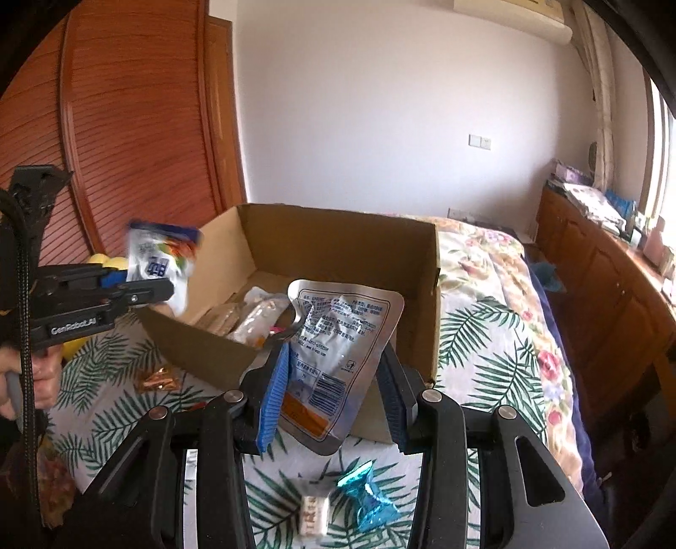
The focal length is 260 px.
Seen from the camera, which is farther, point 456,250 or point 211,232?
point 456,250

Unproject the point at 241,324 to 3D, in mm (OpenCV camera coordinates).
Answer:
(-113, 56, 312)

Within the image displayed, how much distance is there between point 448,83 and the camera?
4.176 feet

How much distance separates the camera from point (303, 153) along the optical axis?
6.346 ft

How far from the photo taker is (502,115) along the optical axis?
1.25 m

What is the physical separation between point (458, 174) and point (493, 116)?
0.55m

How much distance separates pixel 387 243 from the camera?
13.44 inches

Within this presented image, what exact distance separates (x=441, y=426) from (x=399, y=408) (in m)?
0.02

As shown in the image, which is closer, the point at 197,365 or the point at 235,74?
the point at 197,365

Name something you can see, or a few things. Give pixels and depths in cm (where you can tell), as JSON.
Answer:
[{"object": "open cardboard box", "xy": [426, 270]}, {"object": "orange strip", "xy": [338, 341], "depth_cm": 11.4}, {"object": "copper wrapper", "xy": [158, 379], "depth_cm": 24.4}, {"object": "teal wrapper", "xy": [367, 498], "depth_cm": 15.4}, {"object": "white-and-blue snack bag", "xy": [158, 253], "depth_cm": 17.7}, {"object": "white candy", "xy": [312, 515]}]

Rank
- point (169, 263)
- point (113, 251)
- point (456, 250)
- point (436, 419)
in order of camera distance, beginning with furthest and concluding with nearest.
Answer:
point (456, 250)
point (113, 251)
point (169, 263)
point (436, 419)

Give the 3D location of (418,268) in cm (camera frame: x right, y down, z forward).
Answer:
(12.0, -1.6, 34.3)

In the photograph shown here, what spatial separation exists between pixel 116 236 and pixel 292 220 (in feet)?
2.59

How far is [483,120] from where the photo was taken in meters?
1.34

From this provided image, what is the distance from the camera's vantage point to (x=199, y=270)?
32.8 centimetres

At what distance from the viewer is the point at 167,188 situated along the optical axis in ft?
2.91

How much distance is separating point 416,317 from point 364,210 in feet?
6.16

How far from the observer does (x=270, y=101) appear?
5.660 ft
